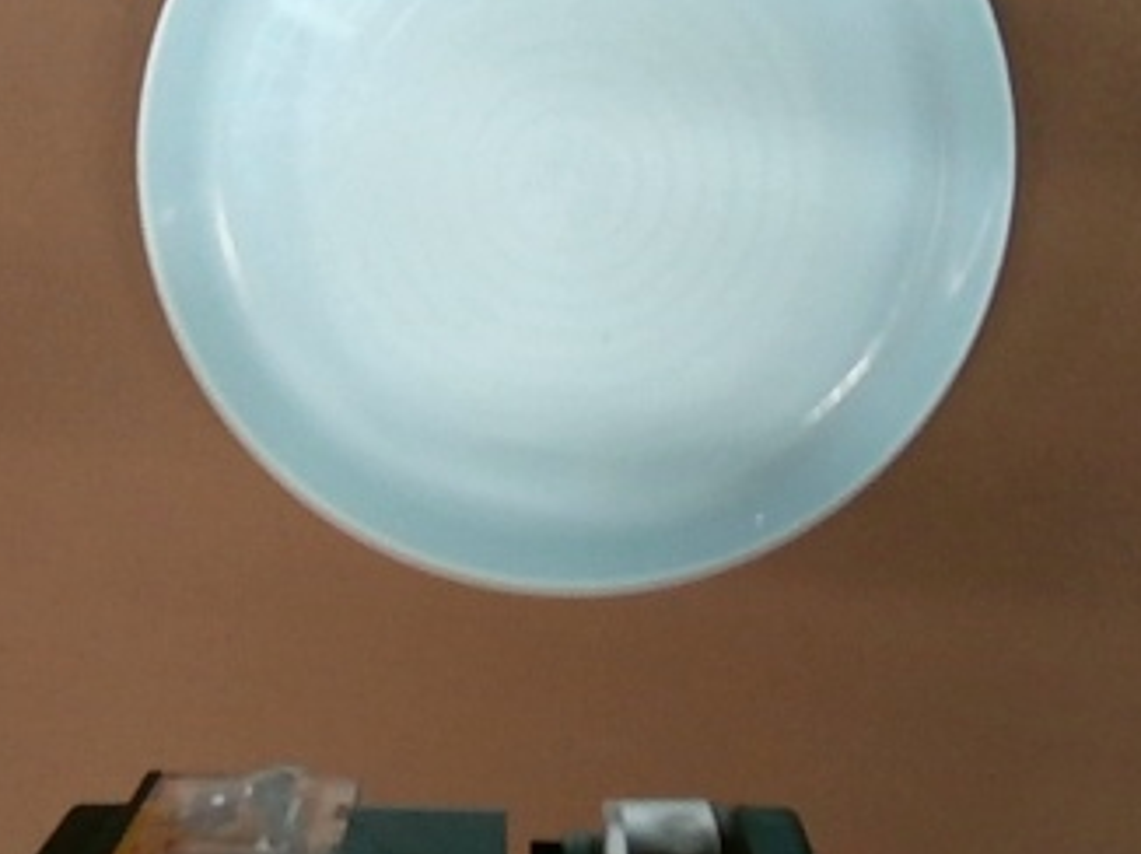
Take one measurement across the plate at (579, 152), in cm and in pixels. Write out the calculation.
Physical size: about 18.4 cm
Edges: (138, 154), (1013, 154)
Size in pixels = 1013 - 138 = 875 px
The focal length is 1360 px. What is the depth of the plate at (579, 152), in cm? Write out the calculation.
Depth = focal length * physical size / size in pixels = 1360 * 18.4 / 875 = 28.6 cm
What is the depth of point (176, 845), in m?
0.135
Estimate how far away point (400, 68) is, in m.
0.292
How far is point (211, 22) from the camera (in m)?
0.284
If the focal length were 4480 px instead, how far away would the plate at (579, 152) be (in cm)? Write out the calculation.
Depth = focal length * physical size / size in pixels = 4480 * 18.4 / 875 = 94.2 cm
